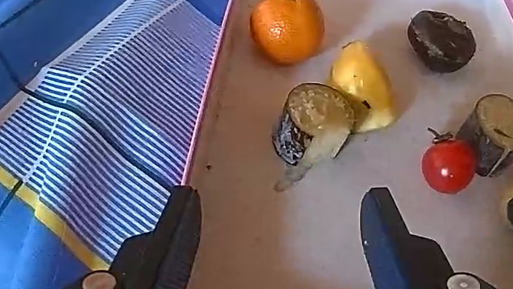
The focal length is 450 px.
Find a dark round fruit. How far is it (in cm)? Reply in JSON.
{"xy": [441, 40], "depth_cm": 25.3}
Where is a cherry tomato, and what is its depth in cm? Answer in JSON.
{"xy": [449, 162], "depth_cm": 19.2}
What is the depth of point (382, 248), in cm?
9.5
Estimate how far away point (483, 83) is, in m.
0.262
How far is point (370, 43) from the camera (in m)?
0.274
